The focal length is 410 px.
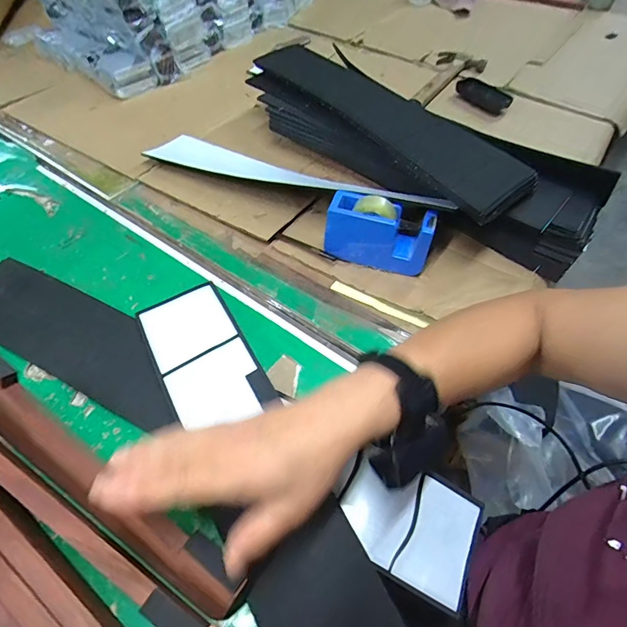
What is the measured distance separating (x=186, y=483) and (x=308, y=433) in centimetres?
8.4

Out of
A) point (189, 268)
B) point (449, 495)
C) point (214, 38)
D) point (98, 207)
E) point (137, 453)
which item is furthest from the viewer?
point (214, 38)

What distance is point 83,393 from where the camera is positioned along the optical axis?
0.42 meters

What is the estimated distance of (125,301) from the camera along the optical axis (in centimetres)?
50.5

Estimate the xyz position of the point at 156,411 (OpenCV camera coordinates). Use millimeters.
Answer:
(-157, 99, 407)

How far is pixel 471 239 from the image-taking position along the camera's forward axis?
22.42 inches

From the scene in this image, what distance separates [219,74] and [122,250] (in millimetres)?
499

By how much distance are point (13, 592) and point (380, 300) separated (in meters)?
0.42

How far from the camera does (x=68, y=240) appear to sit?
1.882 feet

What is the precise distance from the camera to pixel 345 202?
50.0cm

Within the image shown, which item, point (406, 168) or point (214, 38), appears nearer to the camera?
point (406, 168)

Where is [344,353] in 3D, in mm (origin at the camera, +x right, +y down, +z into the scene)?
(35, 46, 464)

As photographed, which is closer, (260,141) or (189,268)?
(189,268)

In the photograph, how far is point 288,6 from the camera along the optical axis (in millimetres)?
1040

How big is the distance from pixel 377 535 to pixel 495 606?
10.3 cm

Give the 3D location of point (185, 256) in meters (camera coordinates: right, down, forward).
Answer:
(-0.175, -0.078, 0.555)

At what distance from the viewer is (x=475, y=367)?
0.33 m

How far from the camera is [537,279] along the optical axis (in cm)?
53.1

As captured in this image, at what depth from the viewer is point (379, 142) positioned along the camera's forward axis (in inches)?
21.94

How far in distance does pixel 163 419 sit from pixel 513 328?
33.3 centimetres

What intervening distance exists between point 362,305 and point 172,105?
584 millimetres

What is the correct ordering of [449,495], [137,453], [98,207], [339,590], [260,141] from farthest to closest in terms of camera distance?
[260,141] → [98,207] → [449,495] → [339,590] → [137,453]

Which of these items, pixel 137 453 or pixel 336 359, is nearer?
pixel 137 453
